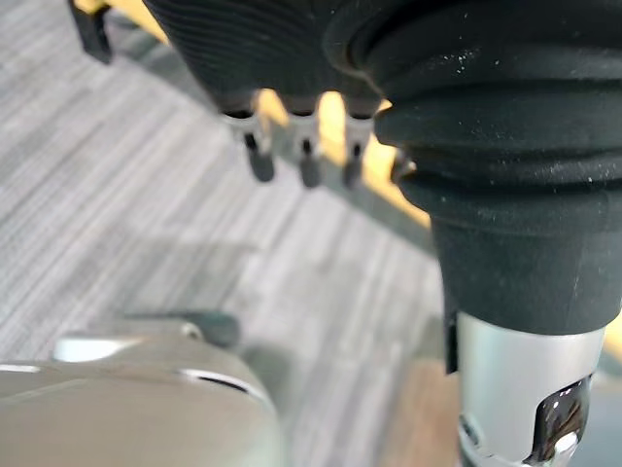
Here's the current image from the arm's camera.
depth check: point x=466, y=263 vs point x=328, y=334, which is farther
point x=328, y=334
Tell me the distance from the viewpoint to point x=180, y=309. I need it in centimeters. Digits only.
52.0
From this vantage point, how far off is point x=54, y=247, in centimeters? Digits only.
47.0
If you measured from the camera, would point x=379, y=410 or point x=232, y=393 be closer?
point x=232, y=393
What's the distance to point x=190, y=376 from the camera position, in centimeters? Digits only.
20.5
How far do you reckon point x=232, y=393 is from point x=54, y=247, in centimeters? Digits only.
46.1
